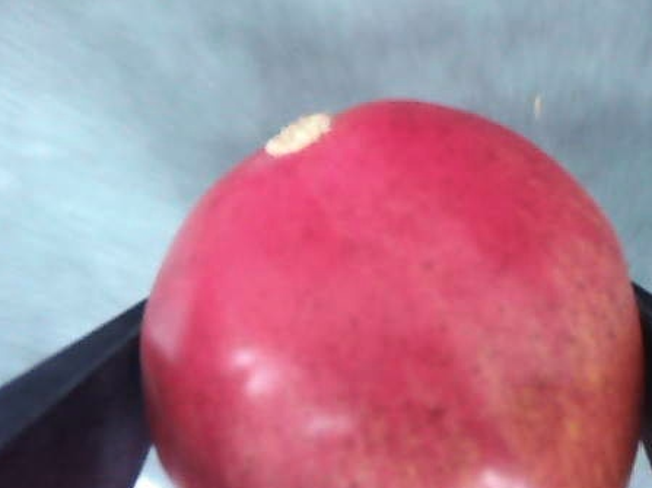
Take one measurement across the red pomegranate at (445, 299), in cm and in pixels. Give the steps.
Real size ≈ 6.7 cm
Edge pixels: (149, 299), (635, 299)
Size in pixels = 635 - 149 = 486 px
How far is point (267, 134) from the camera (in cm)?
15.3
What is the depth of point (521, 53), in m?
0.14
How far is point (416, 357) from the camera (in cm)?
7.2
